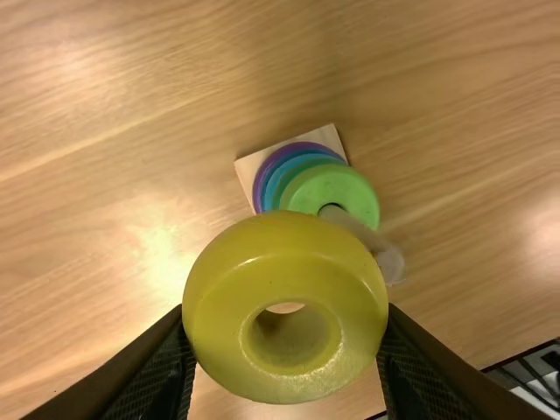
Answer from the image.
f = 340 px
the spot at 22,108 depth (millimeters): 255
lens-to-spot at 225,217 distance (millimeters): 288
further back: the spot at 381,308 or the spot at 71,362: spot at 71,362
the spot at 218,192 camera depth (millimeters): 284
the spot at 381,92 depth estimate (millimeters): 282
measured depth of the spot at 22,252 (millimeters): 276
